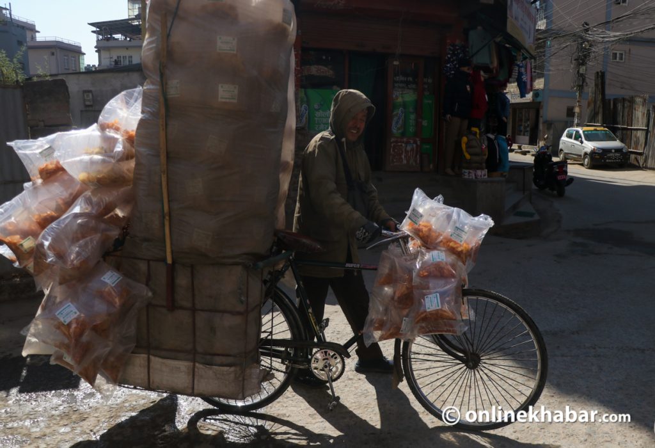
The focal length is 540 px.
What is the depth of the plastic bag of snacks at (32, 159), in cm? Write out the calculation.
Endpoints: (6, 142), (59, 133)
Physical span: about 28.7 cm
Span in the image = sqrt((59 - 6)^2 + (142 - 133)^2) = 54 px
Depth = focal length * physical span / span in the image = 540 * 28.7 / 54 = 287.0 cm
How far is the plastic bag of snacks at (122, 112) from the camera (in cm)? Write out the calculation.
Endpoints: (140, 86), (127, 142)
Physical span: about 32.8 cm
Span in the image = sqrt((140 - 127)^2 + (142 - 86)^2) = 57 px
Depth = focal length * physical span / span in the image = 540 * 32.8 / 57 = 310.7 cm
